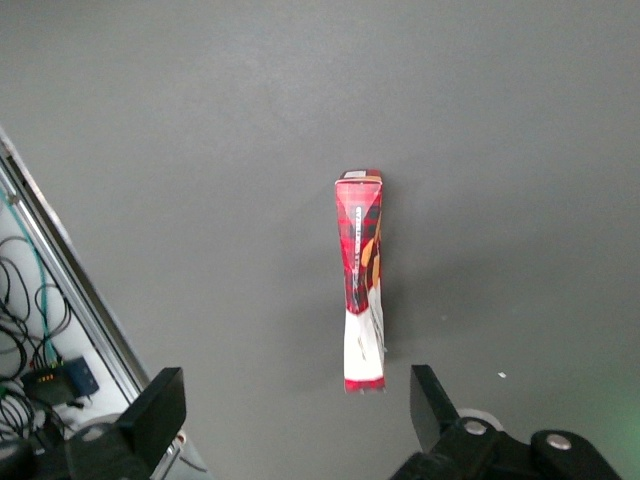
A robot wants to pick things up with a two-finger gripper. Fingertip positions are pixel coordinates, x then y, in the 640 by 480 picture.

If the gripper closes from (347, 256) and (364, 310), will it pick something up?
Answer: No

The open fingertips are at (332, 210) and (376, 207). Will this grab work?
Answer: No

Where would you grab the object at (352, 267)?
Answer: [[335, 287], [378, 286]]

